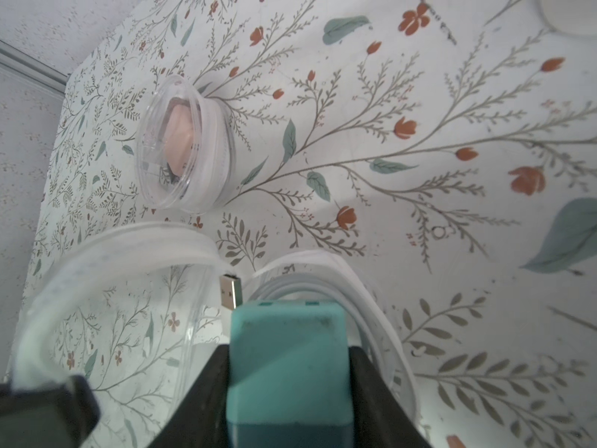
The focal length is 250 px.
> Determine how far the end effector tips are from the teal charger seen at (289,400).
Roughly 20 mm.
